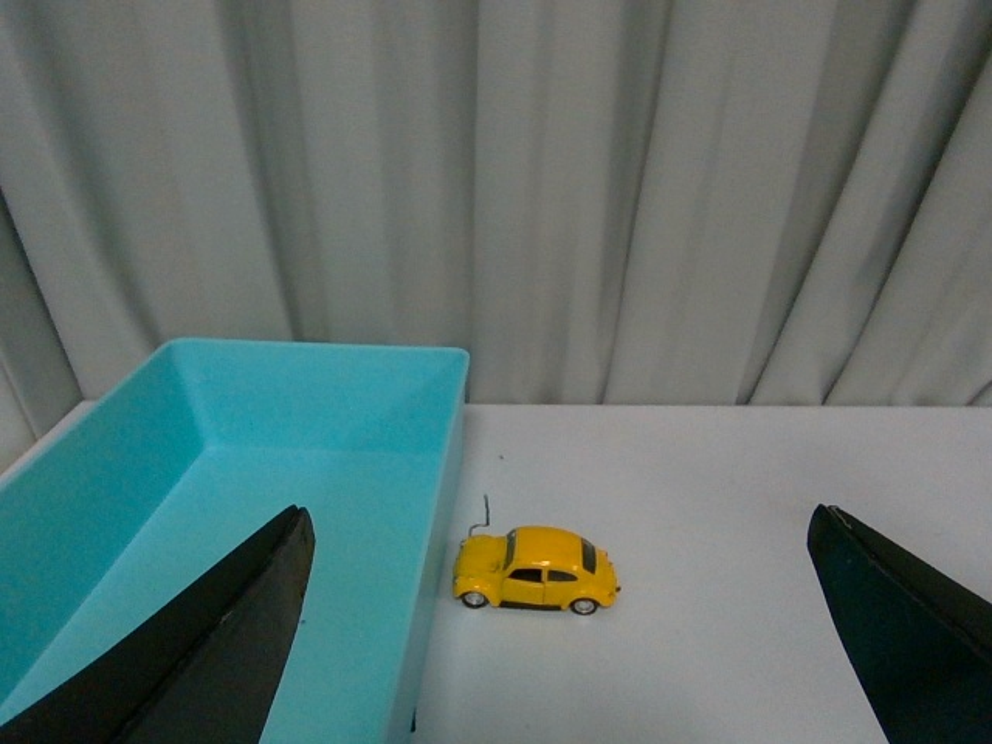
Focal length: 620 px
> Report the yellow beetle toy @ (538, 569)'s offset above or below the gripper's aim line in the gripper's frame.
22.0 centimetres down
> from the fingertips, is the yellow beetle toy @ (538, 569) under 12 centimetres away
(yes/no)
no
